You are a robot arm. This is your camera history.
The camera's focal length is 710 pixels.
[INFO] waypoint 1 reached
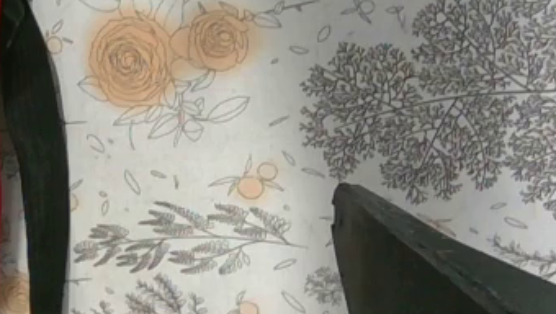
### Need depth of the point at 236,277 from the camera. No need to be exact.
About 334 millimetres

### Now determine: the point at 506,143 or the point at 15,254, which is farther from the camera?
The point at 15,254

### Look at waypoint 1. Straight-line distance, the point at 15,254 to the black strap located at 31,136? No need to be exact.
About 68 millimetres

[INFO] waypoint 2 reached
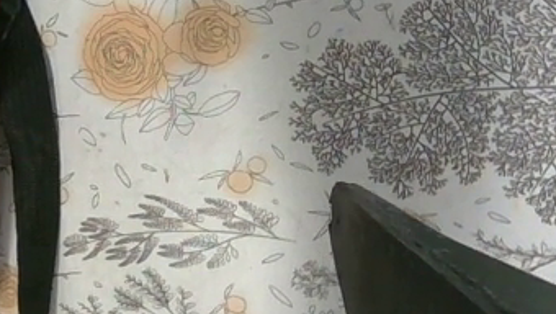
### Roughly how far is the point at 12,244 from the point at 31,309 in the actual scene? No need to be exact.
About 35 millimetres

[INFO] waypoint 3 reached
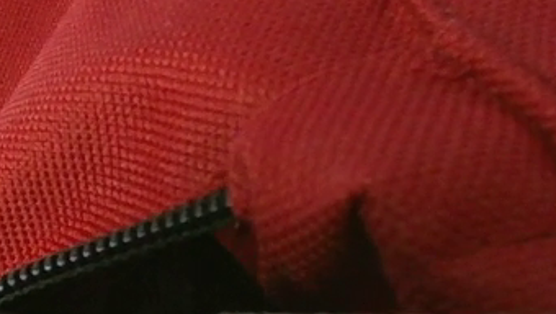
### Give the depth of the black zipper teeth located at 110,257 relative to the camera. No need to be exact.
About 84 millimetres

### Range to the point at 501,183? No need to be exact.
About 82 millimetres

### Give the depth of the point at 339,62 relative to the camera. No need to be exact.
About 90 millimetres

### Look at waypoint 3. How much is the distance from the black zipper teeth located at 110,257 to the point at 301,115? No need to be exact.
About 29 millimetres

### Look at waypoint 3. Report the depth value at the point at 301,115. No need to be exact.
About 85 millimetres

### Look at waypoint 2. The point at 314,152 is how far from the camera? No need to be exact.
About 317 millimetres

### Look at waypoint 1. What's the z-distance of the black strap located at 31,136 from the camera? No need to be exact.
About 318 millimetres

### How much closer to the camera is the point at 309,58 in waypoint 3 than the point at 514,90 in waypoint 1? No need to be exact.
204 millimetres

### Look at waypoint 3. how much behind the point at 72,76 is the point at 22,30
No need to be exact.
About 46 millimetres

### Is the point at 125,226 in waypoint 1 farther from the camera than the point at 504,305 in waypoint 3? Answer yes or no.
Yes

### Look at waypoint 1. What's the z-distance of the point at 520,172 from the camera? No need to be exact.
About 304 millimetres

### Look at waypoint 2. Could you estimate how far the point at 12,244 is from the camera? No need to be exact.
About 346 millimetres

